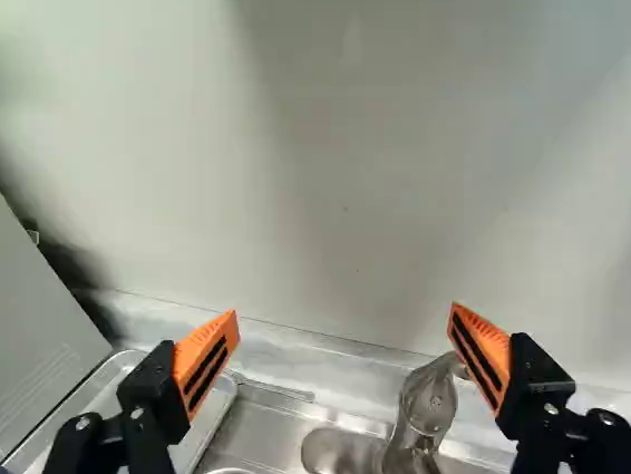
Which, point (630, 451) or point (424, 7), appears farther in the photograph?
point (424, 7)

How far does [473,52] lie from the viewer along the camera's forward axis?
0.178 metres

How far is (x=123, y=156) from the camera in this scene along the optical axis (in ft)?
1.064

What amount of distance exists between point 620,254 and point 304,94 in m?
0.307

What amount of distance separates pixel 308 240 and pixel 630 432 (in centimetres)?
26.5

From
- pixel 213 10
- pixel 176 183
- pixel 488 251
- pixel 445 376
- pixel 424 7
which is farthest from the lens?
pixel 176 183

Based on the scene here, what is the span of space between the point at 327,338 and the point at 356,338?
0.139 ft

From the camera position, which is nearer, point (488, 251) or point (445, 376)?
point (445, 376)

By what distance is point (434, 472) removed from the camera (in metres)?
0.196

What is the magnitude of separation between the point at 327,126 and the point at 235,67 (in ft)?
0.290

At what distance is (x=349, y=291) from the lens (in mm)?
323

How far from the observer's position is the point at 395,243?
270mm

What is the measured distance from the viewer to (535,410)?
3.58 inches

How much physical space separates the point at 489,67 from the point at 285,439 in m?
0.459

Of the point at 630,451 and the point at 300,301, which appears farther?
the point at 300,301

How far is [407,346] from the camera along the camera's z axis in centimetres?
34.2

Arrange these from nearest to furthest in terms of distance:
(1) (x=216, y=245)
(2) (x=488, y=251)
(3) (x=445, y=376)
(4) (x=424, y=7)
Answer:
(4) (x=424, y=7) < (3) (x=445, y=376) < (2) (x=488, y=251) < (1) (x=216, y=245)

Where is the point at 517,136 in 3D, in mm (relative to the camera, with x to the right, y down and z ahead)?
(153, -76, 192)

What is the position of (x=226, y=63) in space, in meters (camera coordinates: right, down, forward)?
(-0.073, -0.144, 0.236)

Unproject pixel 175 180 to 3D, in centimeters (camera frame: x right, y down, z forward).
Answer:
(-15.5, -6.3, 31.7)

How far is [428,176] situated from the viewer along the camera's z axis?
0.747ft

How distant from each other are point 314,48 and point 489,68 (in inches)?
5.00

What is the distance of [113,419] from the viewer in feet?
0.354
